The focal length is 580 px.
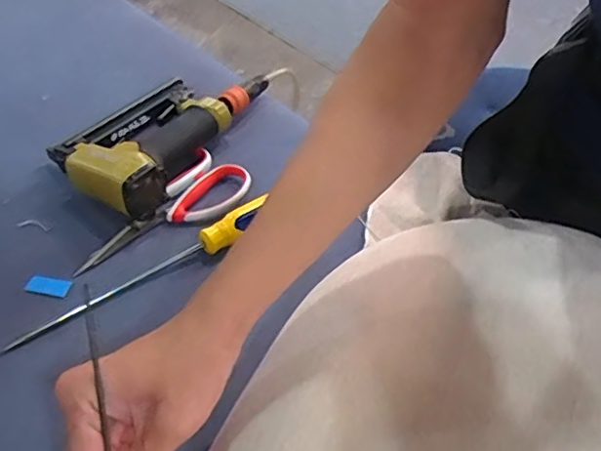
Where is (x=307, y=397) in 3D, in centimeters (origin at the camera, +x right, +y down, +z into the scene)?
(0.5, 10.9, 37.0)

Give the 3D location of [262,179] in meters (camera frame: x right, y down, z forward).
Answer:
(-0.040, -0.050, 0.627)

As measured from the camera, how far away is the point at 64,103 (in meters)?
0.68

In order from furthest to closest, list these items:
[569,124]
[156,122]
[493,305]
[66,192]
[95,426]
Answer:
[156,122] → [66,192] → [569,124] → [493,305] → [95,426]

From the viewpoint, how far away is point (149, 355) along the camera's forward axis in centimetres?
32.2

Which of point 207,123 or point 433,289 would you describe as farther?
point 207,123

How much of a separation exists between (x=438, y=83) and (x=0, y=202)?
42.8 cm

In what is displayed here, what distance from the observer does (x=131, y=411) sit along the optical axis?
314 millimetres

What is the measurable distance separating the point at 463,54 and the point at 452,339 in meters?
0.19

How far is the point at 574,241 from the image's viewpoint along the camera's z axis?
48.0 cm

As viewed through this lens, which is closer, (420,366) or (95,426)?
(95,426)

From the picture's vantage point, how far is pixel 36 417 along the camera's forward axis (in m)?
0.42

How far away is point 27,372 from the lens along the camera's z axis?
44.0 centimetres

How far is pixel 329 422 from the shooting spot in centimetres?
35.8

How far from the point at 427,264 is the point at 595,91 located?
19.0cm

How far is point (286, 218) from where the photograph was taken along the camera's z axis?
0.36m

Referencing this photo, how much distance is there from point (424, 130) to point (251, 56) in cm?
197.5

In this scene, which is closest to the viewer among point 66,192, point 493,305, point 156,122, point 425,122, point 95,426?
point 95,426

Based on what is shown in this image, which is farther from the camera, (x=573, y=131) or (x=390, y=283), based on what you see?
(x=573, y=131)

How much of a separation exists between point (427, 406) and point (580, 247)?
0.670 feet

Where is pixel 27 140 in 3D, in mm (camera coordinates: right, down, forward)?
(-294, -92, 631)

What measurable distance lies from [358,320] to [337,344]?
26mm

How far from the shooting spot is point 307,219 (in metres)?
0.36
